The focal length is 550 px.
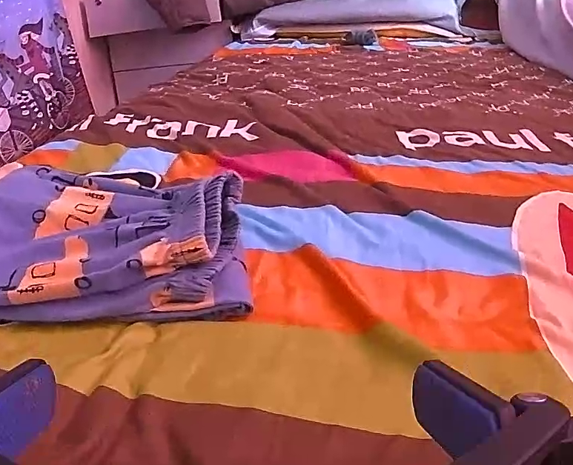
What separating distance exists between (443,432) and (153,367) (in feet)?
0.584

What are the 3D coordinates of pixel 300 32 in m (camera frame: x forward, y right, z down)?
(1.451, 0.045, -0.546)

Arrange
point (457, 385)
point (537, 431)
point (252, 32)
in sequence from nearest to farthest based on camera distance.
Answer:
point (537, 431)
point (457, 385)
point (252, 32)

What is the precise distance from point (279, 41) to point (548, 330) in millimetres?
1318

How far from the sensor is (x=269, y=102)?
76.0 centimetres

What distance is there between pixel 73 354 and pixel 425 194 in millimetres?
311

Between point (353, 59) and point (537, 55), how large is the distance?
0.393m

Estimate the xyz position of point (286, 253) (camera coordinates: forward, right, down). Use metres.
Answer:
(0.370, 0.000, 0.014)

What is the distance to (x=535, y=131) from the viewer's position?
609 mm

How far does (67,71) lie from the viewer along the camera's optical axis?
4.023ft

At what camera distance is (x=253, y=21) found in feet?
4.852

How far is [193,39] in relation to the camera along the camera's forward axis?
149.6 cm

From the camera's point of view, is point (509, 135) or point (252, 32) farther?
point (252, 32)

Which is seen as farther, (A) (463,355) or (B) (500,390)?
(A) (463,355)

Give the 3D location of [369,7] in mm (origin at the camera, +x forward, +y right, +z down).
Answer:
(1446, 239, -624)

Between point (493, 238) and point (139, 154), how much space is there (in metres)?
0.385

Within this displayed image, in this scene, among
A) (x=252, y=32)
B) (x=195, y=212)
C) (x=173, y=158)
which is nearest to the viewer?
(x=195, y=212)

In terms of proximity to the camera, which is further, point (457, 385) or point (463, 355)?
point (463, 355)

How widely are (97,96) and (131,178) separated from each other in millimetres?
1138

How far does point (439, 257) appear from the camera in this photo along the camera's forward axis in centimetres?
36.2

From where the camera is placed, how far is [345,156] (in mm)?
547

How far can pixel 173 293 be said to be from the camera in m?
0.299

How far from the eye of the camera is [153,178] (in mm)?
515
